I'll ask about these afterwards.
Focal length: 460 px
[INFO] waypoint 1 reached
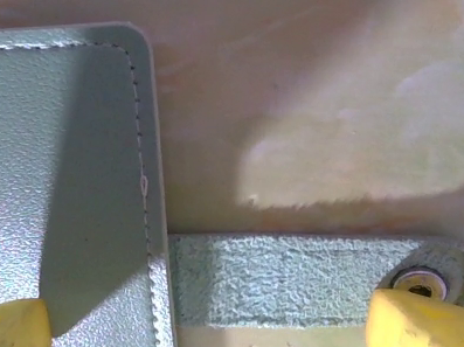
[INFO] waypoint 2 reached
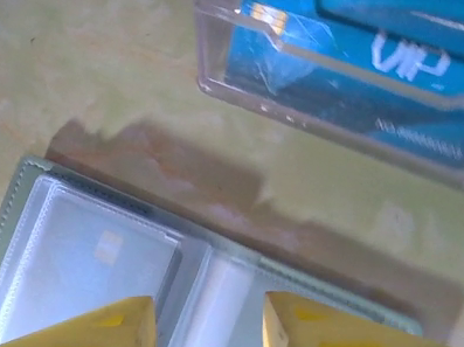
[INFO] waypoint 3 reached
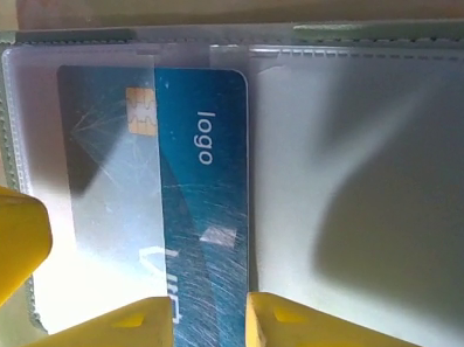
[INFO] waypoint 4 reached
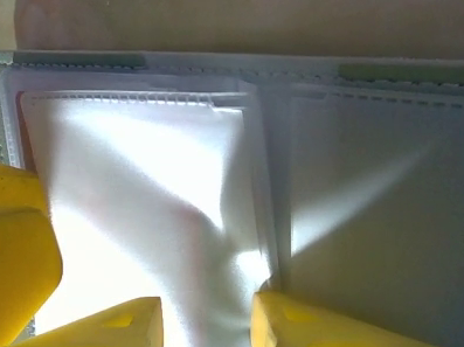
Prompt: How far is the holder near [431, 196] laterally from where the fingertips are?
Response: Right by 0.033 m.

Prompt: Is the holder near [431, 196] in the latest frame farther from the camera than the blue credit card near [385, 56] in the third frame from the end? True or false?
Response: False.

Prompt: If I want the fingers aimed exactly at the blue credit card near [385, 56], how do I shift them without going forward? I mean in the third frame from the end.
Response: Right by 0.053 m and up by 0.038 m.

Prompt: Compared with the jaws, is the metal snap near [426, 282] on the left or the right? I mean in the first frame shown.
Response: Right.

